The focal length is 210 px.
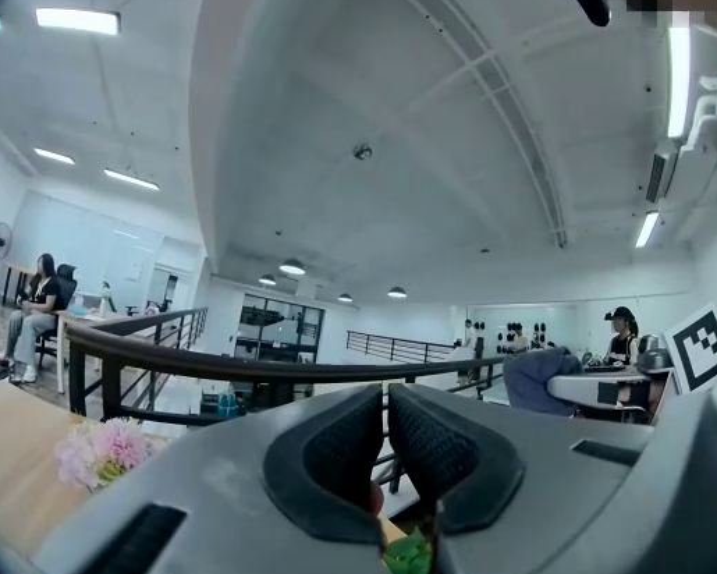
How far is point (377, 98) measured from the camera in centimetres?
172.6

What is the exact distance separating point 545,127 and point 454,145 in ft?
3.485

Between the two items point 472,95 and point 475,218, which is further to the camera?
point 475,218

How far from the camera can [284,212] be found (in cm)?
412.4

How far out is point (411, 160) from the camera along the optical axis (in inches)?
98.81

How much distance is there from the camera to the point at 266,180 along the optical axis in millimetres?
3218

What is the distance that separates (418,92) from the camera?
1.575 m

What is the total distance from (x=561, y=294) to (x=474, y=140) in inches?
148.90

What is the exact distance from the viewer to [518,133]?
1.570 m

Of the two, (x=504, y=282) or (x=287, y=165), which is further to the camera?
(x=504, y=282)

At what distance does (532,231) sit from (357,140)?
3.719 m

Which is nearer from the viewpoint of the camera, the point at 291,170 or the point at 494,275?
the point at 291,170

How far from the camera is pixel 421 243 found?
466.2 cm

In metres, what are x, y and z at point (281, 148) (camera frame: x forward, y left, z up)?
(2.544, 1.092, 1.904)

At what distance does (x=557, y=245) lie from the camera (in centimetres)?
345.7

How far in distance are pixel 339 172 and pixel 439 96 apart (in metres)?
1.740

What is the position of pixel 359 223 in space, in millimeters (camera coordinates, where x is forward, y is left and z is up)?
(4243, -18, 1310)

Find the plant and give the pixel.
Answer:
(411, 566)
